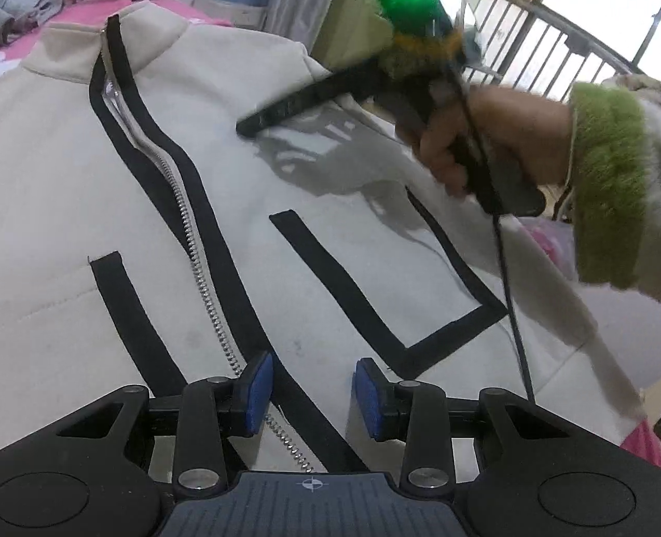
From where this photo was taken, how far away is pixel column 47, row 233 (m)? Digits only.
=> 0.158
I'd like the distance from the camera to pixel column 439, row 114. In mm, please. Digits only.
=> 237
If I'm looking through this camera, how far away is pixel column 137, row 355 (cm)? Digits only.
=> 14.1
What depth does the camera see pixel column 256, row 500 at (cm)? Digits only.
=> 6.0
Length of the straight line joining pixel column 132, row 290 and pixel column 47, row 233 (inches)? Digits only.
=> 2.3
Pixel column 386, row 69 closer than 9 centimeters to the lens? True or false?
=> False
